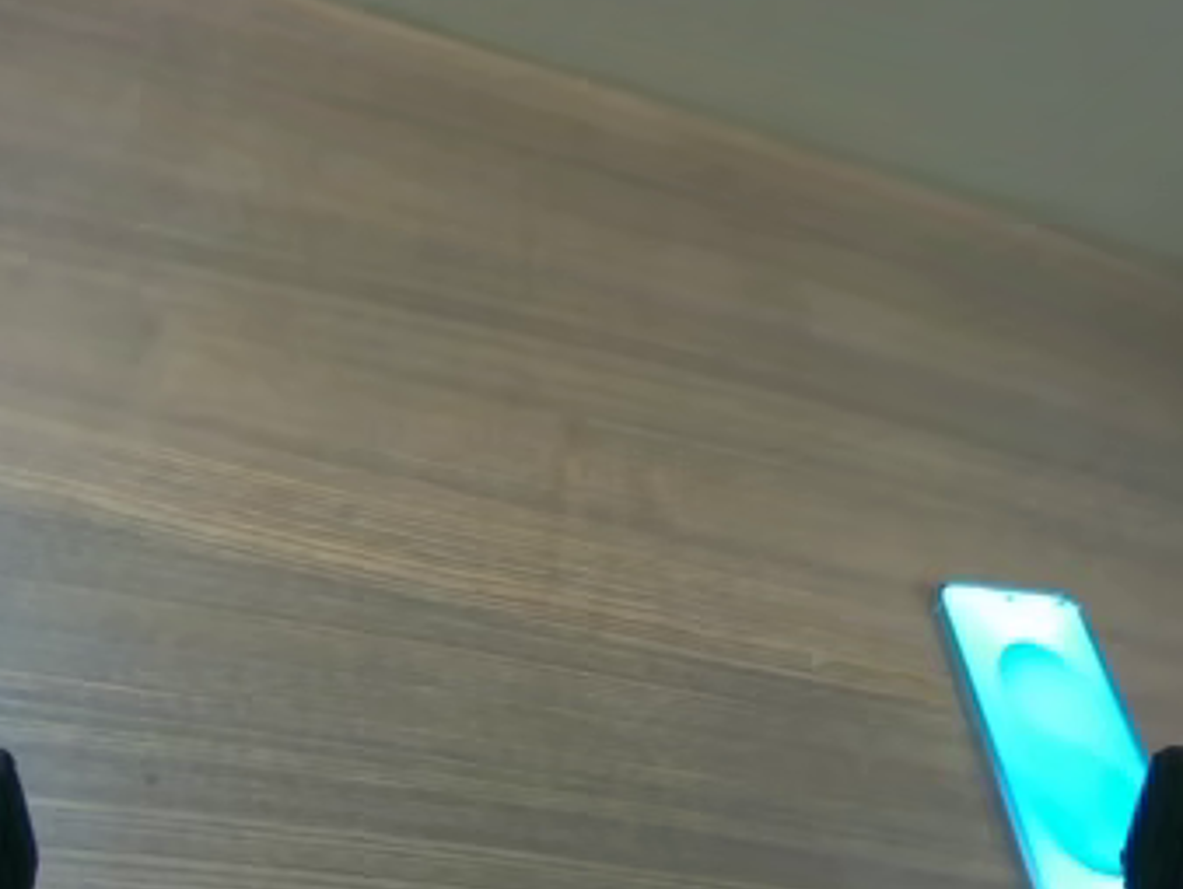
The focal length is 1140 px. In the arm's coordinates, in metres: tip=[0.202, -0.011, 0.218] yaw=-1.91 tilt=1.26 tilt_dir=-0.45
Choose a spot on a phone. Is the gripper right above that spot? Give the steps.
Phone: at (1051, 708)
Where the gripper would land: below the picture
Offset right in the picture ≈ 0.265 m
Offset up in the picture ≈ 0.185 m
Picture right, in the arm's axes = (cos(yaw), sin(yaw)) = (cos(-1.91), sin(-1.91)) = (-0.333, -0.943)
Picture up, in the arm's axes = (-sin(yaw), cos(yaw)) = (0.943, -0.333)
Move = offset right * picture right + offset up * picture up = 0.265 * (-0.333, -0.943) + 0.185 * (0.943, -0.333) = (0.086, -0.311) m
Goal = tip + move = (0.202, -0.011) + (0.086, -0.311) = (0.288, -0.322) m
Distance to move = sqrt(0.086^2 + (-0.311)^2) = 0.323 m
Lined up (within 0.02 m)? 0.323 >= 0.02, so no
